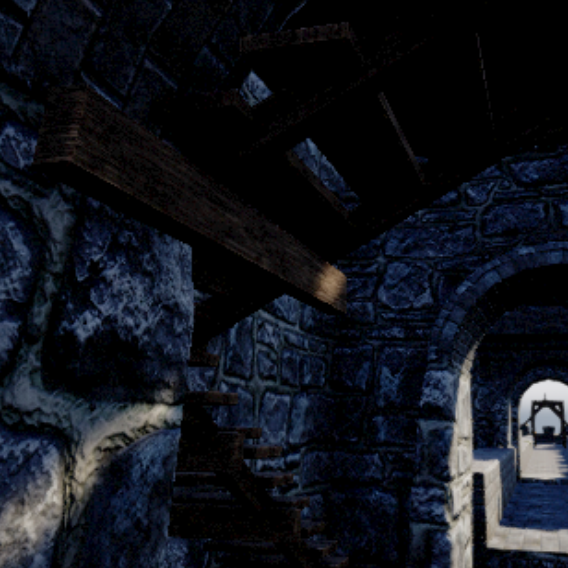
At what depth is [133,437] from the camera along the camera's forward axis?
5.91 feet

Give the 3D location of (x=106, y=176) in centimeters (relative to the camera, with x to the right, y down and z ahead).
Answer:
(-39, -25, 144)

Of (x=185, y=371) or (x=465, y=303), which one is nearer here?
(x=185, y=371)

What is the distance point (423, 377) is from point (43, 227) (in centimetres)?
655

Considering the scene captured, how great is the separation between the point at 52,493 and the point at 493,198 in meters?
7.08

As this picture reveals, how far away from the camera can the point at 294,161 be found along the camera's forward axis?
2101 mm

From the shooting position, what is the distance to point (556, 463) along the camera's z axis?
33.5 m

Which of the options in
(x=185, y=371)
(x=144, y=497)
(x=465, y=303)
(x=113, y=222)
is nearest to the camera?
(x=113, y=222)

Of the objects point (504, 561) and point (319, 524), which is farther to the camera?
point (504, 561)

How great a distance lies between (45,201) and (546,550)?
9076 mm

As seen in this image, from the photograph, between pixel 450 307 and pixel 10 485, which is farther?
pixel 450 307

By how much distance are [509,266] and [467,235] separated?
2.43 feet

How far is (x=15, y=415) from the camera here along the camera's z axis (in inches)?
57.1

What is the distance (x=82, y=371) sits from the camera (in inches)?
63.9

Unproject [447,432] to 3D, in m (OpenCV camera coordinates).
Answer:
(1.99, 1.76, 7.03)

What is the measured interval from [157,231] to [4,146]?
1.82ft

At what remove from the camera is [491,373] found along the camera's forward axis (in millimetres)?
18250

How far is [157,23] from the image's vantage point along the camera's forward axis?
1.75m

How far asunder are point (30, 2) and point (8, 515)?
1118 millimetres

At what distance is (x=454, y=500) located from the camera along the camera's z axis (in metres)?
7.08

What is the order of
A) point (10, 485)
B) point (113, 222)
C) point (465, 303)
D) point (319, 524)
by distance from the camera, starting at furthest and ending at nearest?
point (465, 303) → point (319, 524) → point (113, 222) → point (10, 485)

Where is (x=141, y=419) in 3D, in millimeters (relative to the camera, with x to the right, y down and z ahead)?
(-378, 370, 1829)

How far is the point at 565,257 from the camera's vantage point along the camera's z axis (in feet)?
22.7
